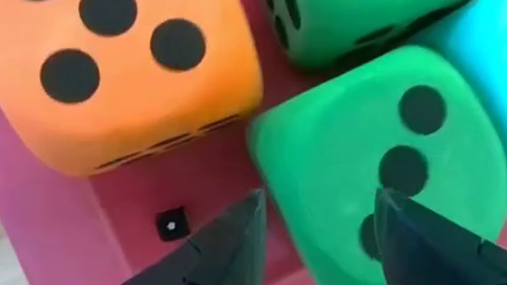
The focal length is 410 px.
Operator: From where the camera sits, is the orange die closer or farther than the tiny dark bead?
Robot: closer
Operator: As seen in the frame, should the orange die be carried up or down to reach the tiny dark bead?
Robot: down
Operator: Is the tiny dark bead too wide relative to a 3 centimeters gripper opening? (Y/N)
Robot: N
